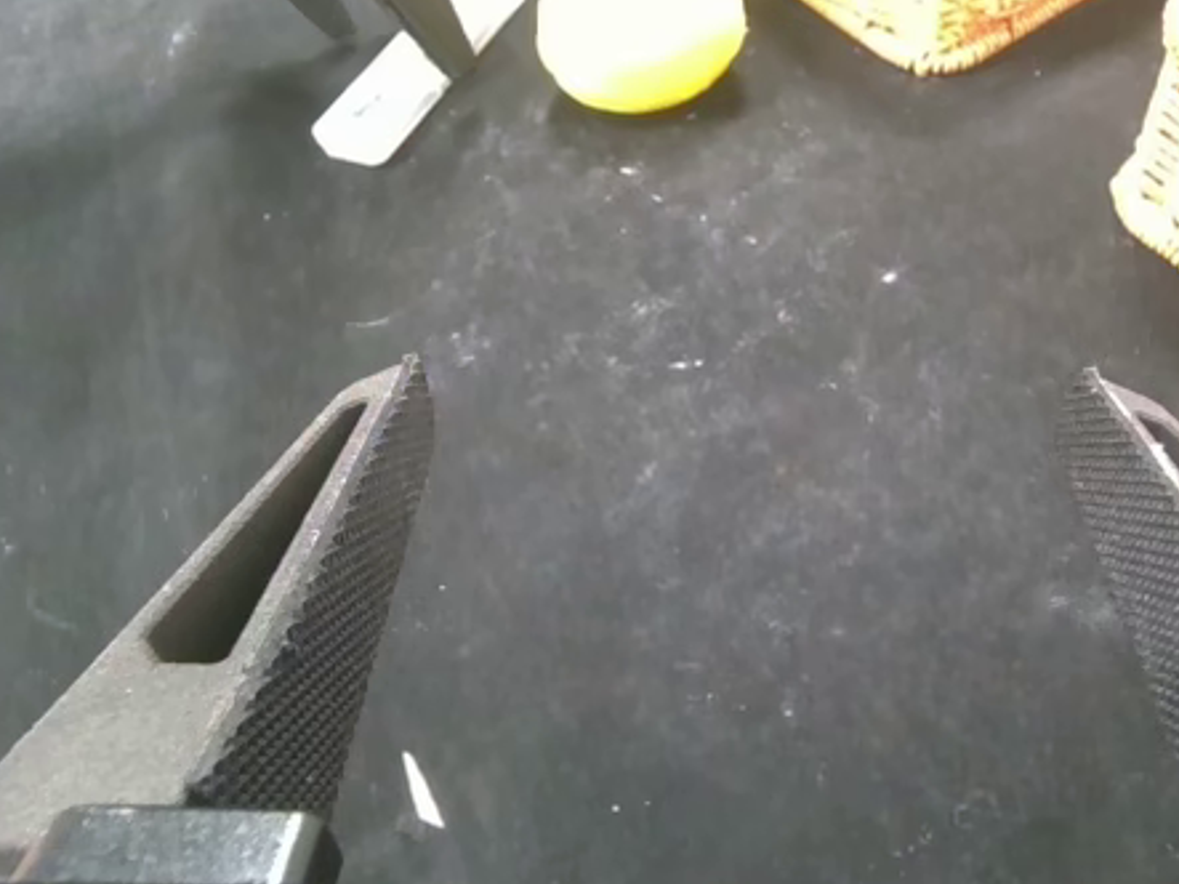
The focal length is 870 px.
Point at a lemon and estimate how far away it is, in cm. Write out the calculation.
Location: (642, 11)
Edges: (538, 31), (743, 31)
Apparent span = 743 − 538 = 205 px
Physical span ≈ 8.0 cm
Distance = focal length × physical span ÷ apparent span = 870 × 8.0 ÷ 205 = 34.0 cm
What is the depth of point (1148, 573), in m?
0.11
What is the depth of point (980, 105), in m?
0.33
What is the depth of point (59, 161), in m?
0.42
